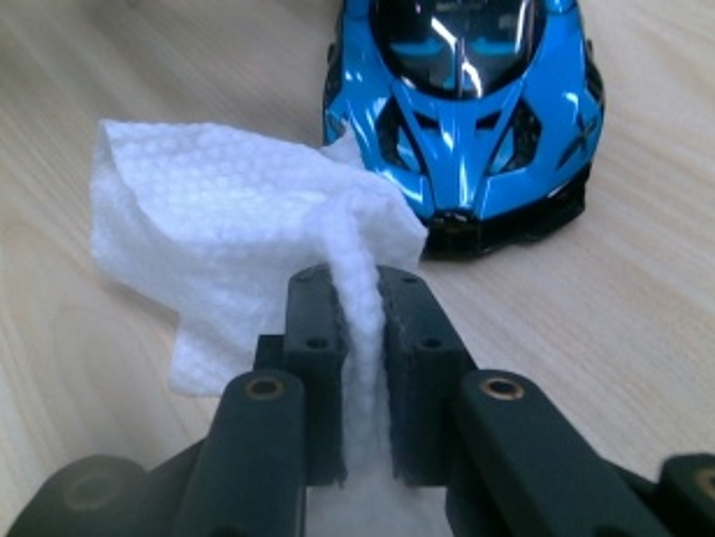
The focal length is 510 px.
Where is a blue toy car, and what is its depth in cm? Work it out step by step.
Position in the image: (463, 94)
Edge pixels: (323, 126), (600, 126)
Size in pixels = 600 - 323 = 277 px
Actual size: about 6.4 cm
Distance from the camera = focal length * actual size / size in pixels = 510 * 6.4 / 277 = 11.8 cm
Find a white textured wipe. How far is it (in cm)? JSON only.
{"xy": [228, 208], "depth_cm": 10.1}
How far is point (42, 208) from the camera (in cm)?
15.2
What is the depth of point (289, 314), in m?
0.078
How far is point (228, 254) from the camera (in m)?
0.098
